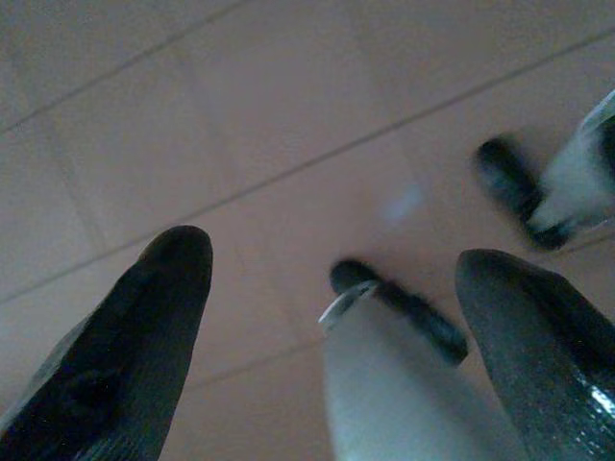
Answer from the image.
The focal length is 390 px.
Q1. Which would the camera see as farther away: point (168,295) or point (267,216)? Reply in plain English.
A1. Point (267,216), by depth.

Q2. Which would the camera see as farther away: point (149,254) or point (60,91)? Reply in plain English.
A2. Point (60,91), by depth.

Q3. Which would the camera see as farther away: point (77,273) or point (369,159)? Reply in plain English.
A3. Point (77,273), by depth.

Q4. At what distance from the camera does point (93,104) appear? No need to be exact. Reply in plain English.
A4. Somewhere near 28 inches.

